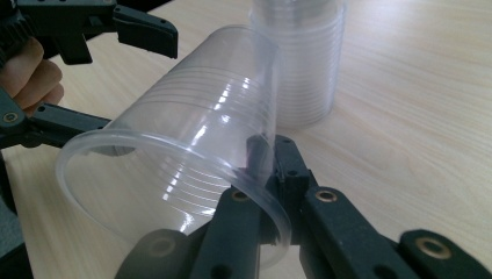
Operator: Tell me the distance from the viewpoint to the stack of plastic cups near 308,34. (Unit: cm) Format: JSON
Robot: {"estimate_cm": 16.7}
